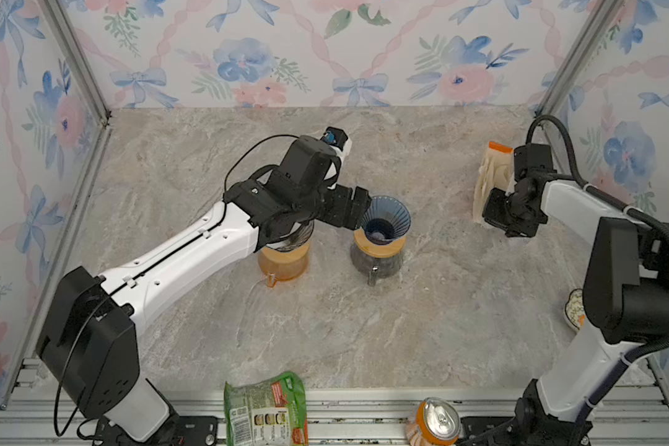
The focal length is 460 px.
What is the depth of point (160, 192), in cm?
107.3
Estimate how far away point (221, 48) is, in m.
1.12
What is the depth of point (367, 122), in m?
1.22
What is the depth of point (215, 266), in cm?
52.8
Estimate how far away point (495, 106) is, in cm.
125.4
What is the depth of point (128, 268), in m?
0.47
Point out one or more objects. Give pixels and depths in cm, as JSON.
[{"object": "orange soda can", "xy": [433, 415], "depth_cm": 68.2}, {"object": "green snack bag", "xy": [269, 413], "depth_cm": 75.1}]
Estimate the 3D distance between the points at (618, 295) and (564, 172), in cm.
75.4
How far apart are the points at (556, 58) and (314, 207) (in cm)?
83.6
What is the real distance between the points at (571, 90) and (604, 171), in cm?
23.6
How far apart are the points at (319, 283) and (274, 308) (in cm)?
10.4
